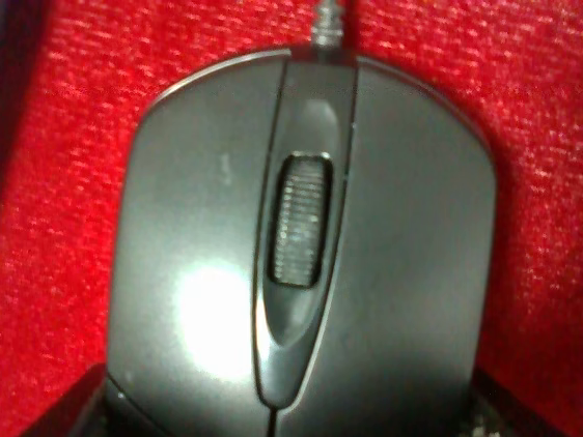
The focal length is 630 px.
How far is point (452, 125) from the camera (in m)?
0.096
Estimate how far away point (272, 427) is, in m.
0.097
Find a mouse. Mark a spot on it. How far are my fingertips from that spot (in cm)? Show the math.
Where the fingertips would meet: pixel (266, 406), depth ~ 12.0 cm
Mouse: pixel (307, 211), depth ~ 9.4 cm
Ahead = object depth - fingertip depth = 9.4 - 12.0 = -2.6 cm
Right of the fingertips ~ 0.6 cm
Down from the fingertips ~ -3.5 cm
Straight-line distance = sqrt(ahead**2 + right**2 + down**2) = sqrt((-2.6)**2 + 0.6**2 + (-3.5)**2) = 4.4 cm
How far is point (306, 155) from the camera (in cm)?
9.4
